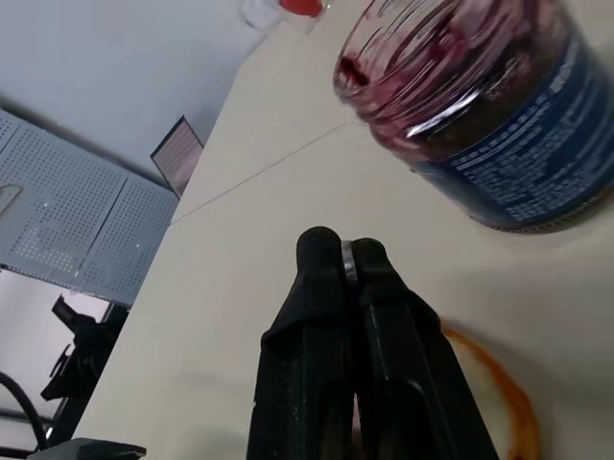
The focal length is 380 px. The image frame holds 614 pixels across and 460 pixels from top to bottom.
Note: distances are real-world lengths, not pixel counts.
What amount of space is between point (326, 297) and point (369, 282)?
0.012m

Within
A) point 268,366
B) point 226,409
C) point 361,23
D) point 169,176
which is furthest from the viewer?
point 169,176

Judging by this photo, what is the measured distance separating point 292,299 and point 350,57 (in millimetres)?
88

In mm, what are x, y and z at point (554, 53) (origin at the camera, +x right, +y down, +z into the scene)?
(63, -45, 94)

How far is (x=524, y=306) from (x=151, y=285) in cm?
56.7

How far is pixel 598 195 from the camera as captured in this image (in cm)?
11.6

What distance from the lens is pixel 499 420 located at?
0.110m

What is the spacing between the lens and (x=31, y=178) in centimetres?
128.6

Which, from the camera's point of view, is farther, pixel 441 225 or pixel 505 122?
pixel 441 225

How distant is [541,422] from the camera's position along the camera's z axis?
0.105 m

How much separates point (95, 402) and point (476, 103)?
25.88 inches

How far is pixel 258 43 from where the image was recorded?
77.6 centimetres

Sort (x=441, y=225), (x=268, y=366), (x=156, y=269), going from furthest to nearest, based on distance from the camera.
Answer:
(x=156, y=269), (x=441, y=225), (x=268, y=366)

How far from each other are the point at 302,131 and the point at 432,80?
0.885ft

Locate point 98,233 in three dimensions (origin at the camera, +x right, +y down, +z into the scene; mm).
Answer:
(-760, 11, 1392)

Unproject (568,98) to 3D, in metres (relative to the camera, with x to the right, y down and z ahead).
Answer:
(0.070, -0.035, 0.097)

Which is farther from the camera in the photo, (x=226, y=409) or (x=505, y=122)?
(x=226, y=409)

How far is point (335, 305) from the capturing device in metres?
0.068

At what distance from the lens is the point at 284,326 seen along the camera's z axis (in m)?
0.066

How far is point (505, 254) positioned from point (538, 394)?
0.161 feet

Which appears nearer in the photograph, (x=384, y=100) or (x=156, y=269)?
(x=384, y=100)

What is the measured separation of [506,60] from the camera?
0.092m

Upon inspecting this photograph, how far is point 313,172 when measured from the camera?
0.301m
